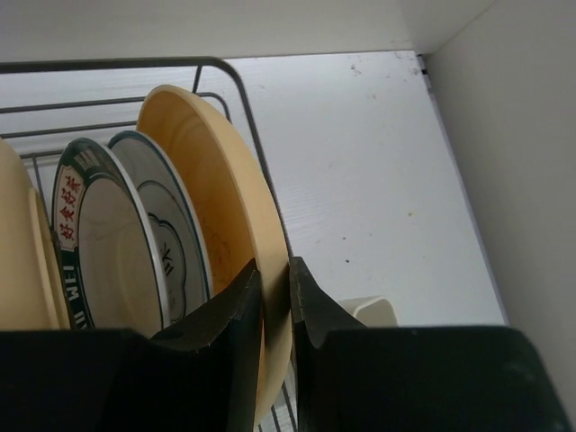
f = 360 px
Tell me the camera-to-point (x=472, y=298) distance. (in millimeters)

453 millimetres

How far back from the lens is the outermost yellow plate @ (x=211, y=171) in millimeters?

188 millimetres

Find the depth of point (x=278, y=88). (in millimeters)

406 millimetres

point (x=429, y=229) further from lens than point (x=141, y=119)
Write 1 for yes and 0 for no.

1

